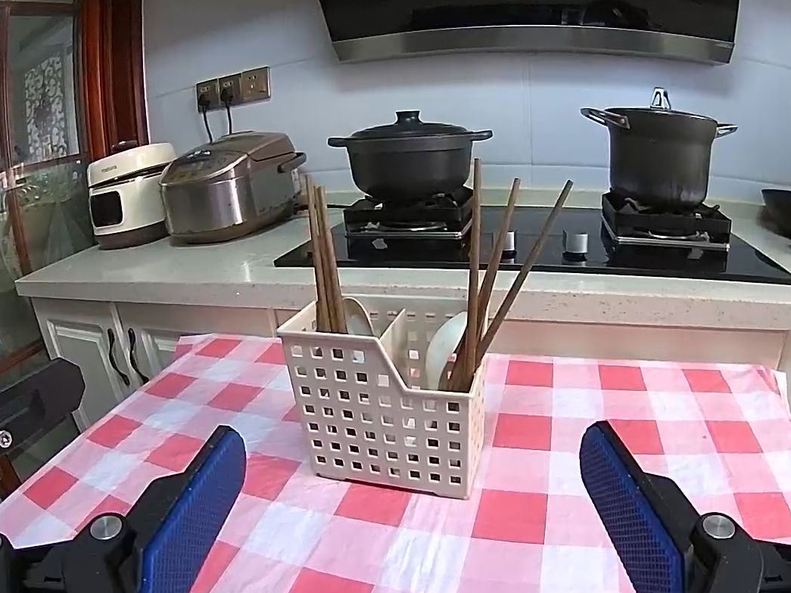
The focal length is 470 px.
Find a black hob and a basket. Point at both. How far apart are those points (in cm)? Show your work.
Black hob: pixel (736, 261), depth: about 59.4 cm
Basket: pixel (375, 428), depth: about 35.2 cm
Gap in the image plane: about 55.3 cm
Depth gap = 59.4 - 35.2 = 24.2 cm
Distance = sqrt(gap in the image plane^2 + depth gap^2) = sqrt(55.3^2 + 24.2^2) = 60.4 cm
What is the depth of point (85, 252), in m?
1.02
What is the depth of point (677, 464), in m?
0.36
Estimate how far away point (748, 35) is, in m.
0.76
